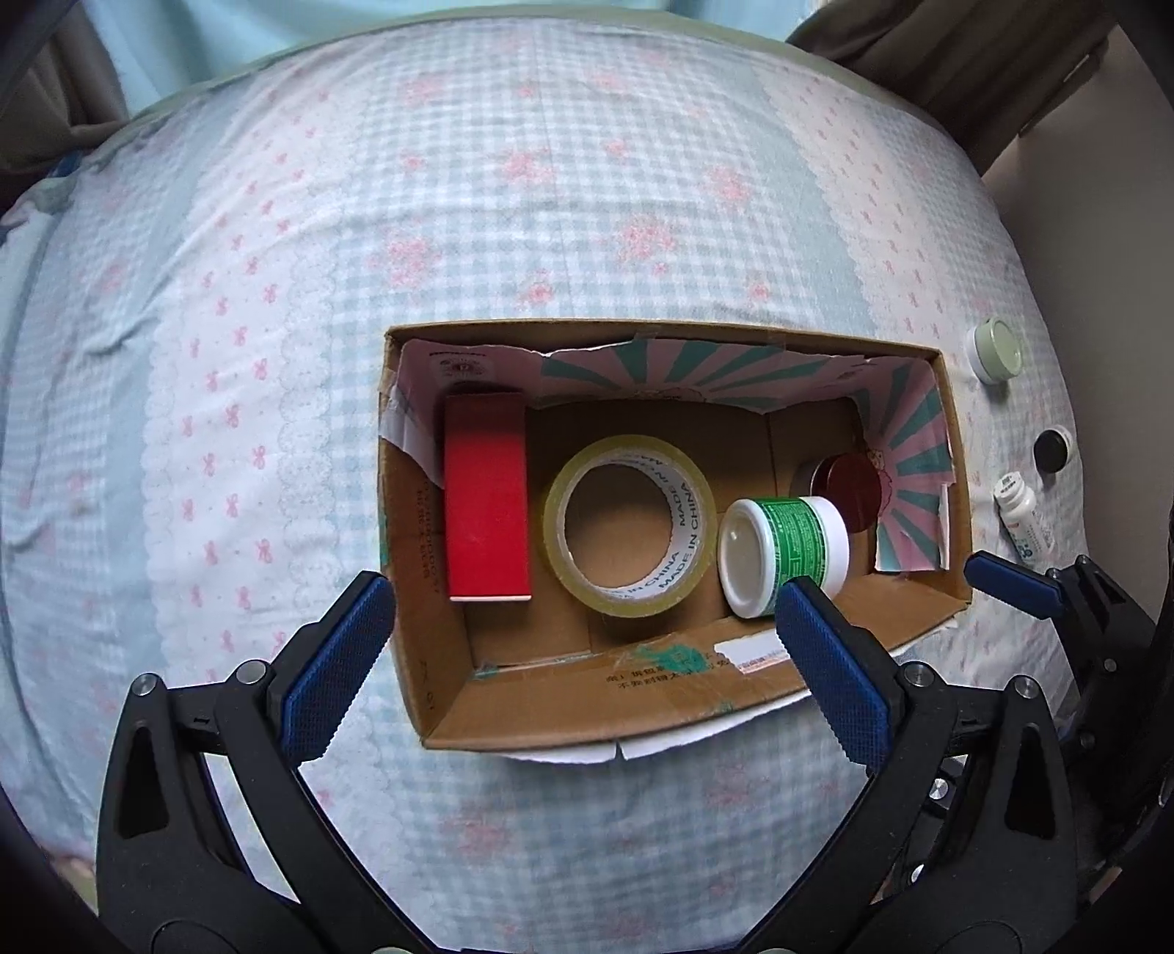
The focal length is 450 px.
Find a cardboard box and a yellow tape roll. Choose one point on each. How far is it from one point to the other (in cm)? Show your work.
Cardboard box: at (491, 677), depth ≈ 21.1 cm
Yellow tape roll: at (679, 478), depth ≈ 23.7 cm
Difference in the image plane ≈ 14.3 cm
Depth difference = 23.7 - 21.1 = 2.6 cm
Straight-line distance = √(difference in the image plane² + depth difference²) = √(14.3² + 2.6²) = 14.5 cm
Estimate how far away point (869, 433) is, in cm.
28.1
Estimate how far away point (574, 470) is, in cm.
22.0
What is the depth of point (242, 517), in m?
0.222
